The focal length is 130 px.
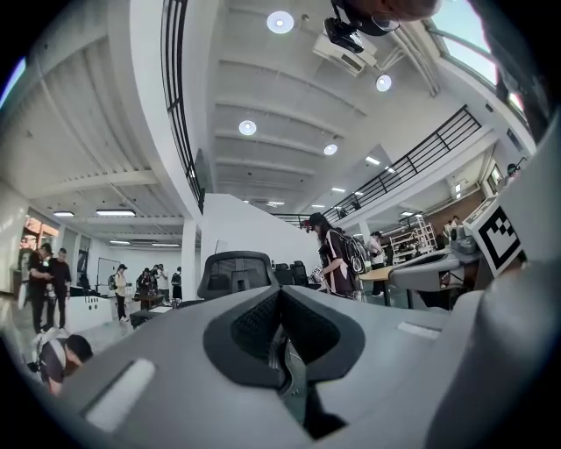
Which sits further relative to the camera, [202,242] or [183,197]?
[202,242]

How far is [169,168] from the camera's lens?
1344 millimetres

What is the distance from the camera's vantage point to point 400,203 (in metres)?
3.616

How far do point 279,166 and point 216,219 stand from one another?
13.572 feet

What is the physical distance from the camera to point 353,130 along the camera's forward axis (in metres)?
4.447

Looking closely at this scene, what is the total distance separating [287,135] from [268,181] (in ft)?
9.433

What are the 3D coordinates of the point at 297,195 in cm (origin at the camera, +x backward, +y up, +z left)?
(-871.3, 187.9, -117.8)

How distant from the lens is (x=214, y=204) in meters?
3.699

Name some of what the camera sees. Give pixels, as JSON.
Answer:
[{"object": "chair", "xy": [235, 274]}]

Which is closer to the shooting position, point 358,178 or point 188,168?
point 188,168

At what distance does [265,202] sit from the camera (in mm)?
8704

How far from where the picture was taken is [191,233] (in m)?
2.565

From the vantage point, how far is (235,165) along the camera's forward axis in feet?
18.616

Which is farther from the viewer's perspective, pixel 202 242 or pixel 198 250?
pixel 198 250

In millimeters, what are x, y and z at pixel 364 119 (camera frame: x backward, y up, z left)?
(-3860, 4045, -3287)

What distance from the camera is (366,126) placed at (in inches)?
153.61

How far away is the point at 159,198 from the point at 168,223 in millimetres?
863

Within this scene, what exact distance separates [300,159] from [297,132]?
145.3 cm
